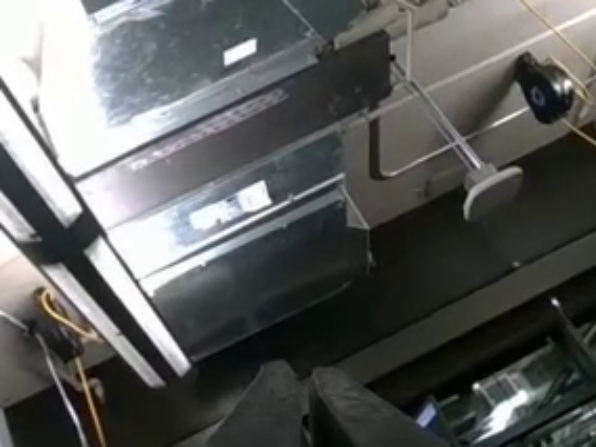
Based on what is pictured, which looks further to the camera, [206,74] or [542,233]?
[542,233]

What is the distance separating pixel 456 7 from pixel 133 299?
6.183ft

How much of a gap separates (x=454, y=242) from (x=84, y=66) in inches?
96.46

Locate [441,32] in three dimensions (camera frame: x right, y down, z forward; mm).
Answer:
(631, -844, 3156)

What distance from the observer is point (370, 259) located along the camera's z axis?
3.658 m

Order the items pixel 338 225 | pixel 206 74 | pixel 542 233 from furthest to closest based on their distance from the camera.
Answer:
pixel 542 233, pixel 338 225, pixel 206 74

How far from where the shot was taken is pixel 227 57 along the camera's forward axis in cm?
218.5

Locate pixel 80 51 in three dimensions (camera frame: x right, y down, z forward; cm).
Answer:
(-62.4, -49.1, 194.8)

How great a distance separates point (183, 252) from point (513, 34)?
1.883 meters

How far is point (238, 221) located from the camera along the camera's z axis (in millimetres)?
2924

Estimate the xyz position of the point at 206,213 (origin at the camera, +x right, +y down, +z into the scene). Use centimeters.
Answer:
(-37.7, -4.0, 278.2)

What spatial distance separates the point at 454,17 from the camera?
311.7 centimetres

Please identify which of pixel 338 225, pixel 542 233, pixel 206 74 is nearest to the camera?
pixel 206 74

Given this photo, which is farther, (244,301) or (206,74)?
(244,301)

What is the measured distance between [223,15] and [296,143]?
0.757 m

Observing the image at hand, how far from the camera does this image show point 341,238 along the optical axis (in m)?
3.374

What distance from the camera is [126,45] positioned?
1.981 m

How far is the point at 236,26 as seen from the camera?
6.879 ft

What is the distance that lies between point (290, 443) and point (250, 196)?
2755 mm

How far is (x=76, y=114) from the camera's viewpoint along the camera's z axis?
7.006 feet

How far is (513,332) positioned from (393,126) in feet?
4.102

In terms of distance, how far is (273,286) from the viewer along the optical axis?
3.443m
